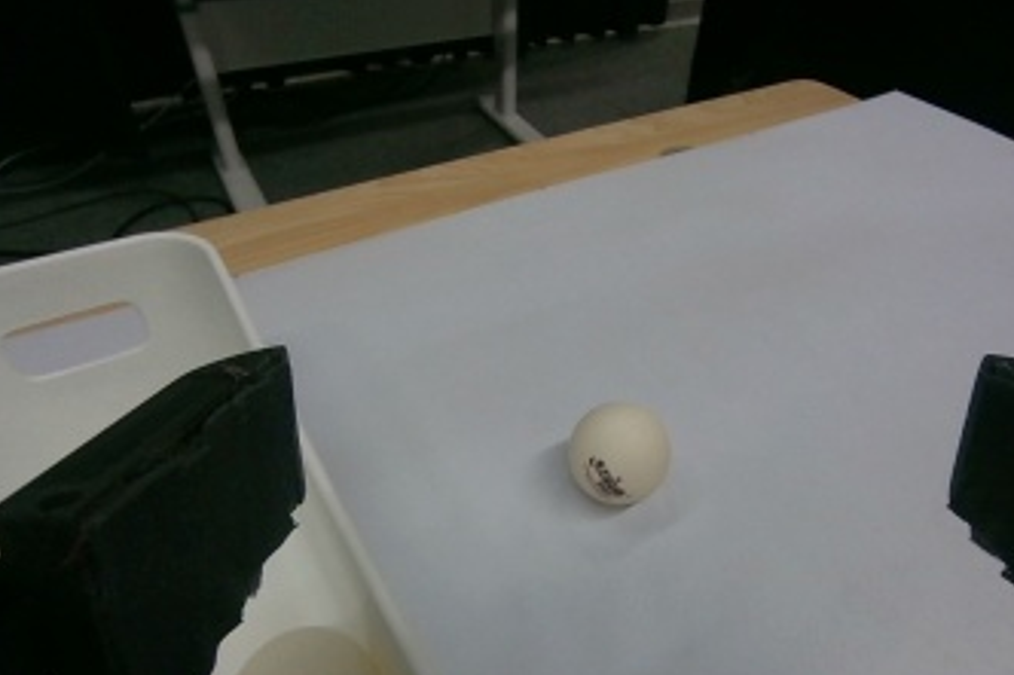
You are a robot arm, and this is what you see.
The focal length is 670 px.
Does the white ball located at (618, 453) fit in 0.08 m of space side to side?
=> yes
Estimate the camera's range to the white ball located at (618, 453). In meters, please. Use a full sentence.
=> Relative to the camera, the white ball located at (618, 453) sits at a depth of 0.246 m.
